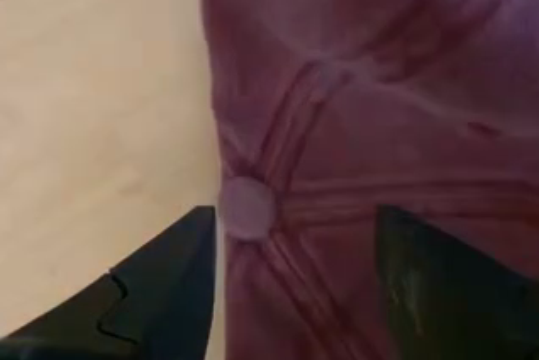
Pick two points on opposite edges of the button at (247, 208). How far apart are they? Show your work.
Actual span ≈ 1.8 cm
Edges: (247, 177), (247, 240)
Apparent span = 240 - 177 = 63 px
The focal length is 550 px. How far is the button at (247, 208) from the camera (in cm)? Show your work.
Depth = focal length × actual span / apparent span = 550 × 1.8 / 63 = 15.7 cm
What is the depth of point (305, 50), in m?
0.119
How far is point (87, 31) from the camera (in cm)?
15.6
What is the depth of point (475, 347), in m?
0.061
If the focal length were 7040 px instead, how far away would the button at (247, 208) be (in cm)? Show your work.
Depth = focal length × actual span / apparent span = 7040 × 1.8 / 63 = 201.1 cm
